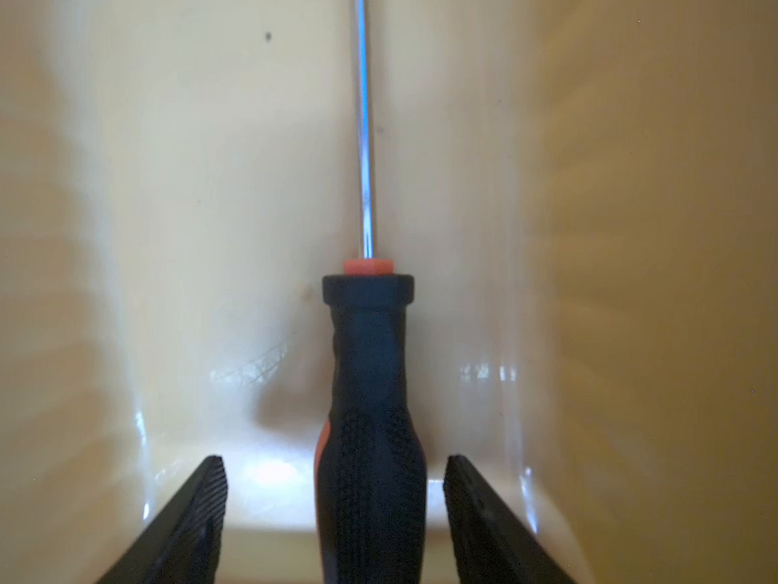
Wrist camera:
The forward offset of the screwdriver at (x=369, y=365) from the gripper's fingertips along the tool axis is 0.007 m.
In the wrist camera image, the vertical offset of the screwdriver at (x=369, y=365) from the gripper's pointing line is 0.031 m up.
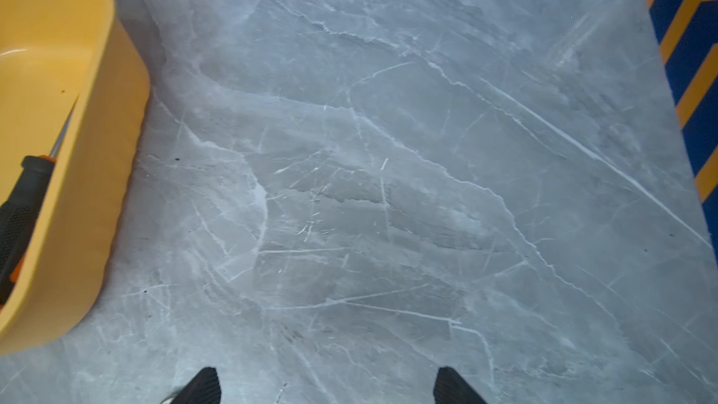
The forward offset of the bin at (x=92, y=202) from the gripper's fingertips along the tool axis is 0.098 m.
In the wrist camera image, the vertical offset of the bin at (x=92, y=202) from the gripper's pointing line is 0.024 m up.
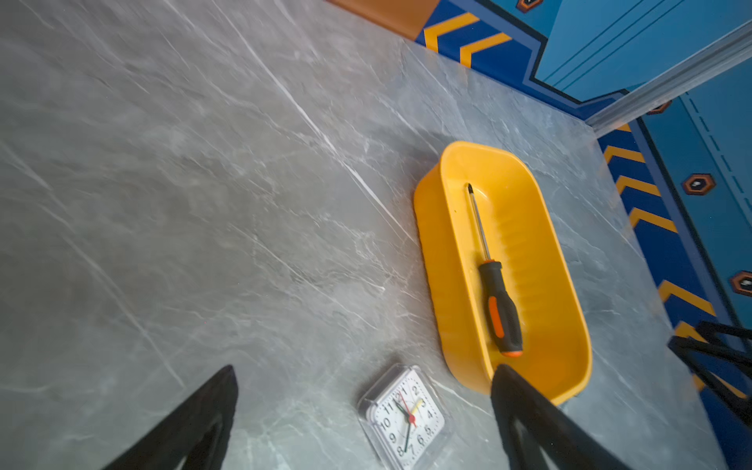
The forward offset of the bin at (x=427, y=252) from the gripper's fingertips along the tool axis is 0.182 m.
